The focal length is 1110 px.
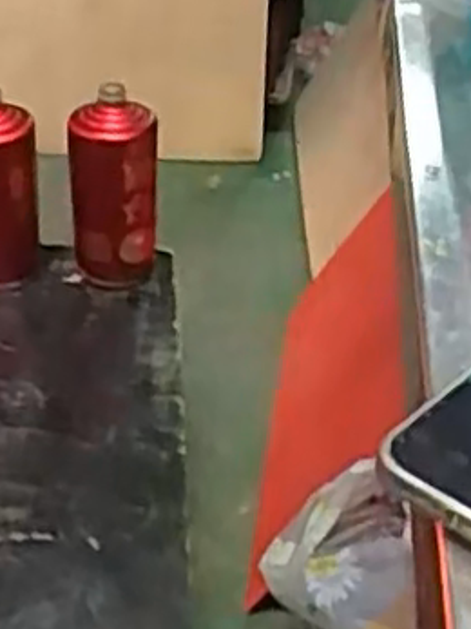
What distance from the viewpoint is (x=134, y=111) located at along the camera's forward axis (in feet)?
3.191

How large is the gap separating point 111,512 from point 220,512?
1.483 feet

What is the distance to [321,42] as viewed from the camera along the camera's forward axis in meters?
2.094

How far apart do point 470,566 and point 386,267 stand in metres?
1.024

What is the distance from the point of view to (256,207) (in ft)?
5.829

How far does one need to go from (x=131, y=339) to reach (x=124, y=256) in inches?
3.59

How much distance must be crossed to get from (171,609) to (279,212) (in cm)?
102.2

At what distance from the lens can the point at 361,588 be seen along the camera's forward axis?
863 mm

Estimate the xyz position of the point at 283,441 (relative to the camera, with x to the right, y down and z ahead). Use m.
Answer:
(0.055, 0.148, 1.360)

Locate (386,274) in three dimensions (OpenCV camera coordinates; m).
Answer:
(0.177, -0.049, 1.347)

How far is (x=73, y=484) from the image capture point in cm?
85.3

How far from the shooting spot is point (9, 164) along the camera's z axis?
39.98 inches

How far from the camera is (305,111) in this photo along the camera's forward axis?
2.167 meters

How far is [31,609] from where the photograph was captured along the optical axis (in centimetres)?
75.2

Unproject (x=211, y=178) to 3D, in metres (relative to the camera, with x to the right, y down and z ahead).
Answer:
(-0.040, -0.225, 1.836)

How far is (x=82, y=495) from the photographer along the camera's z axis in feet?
2.765

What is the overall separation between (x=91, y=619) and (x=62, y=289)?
1.212ft

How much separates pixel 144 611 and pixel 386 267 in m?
0.669
